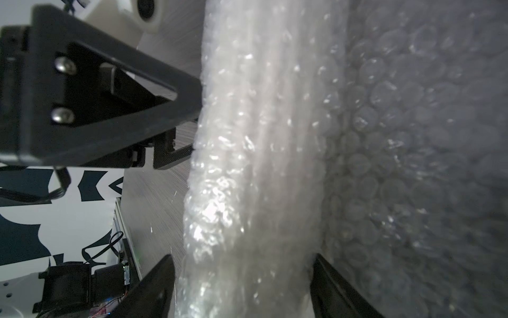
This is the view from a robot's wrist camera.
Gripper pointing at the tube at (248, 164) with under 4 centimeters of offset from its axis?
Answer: No
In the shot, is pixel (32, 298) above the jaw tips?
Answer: No
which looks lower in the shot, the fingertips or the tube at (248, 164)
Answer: The fingertips
